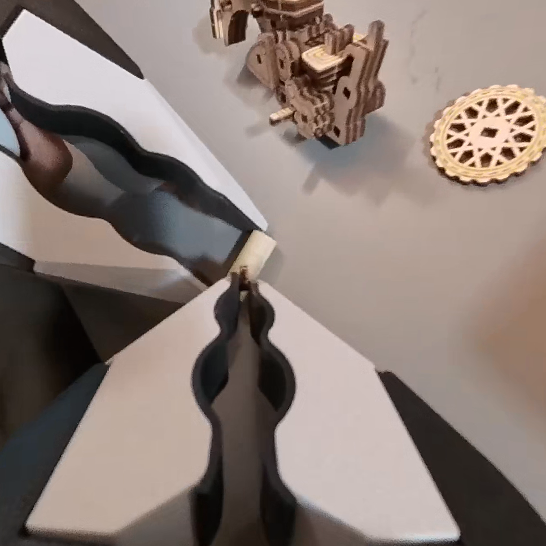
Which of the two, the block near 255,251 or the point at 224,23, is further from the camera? The point at 224,23.
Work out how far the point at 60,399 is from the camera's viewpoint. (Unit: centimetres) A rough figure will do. 8cm.
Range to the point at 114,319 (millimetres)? 188mm.
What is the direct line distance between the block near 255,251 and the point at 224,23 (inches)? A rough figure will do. 4in.
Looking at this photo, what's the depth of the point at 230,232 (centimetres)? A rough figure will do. 18cm.
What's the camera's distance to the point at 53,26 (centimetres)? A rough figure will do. 15cm.
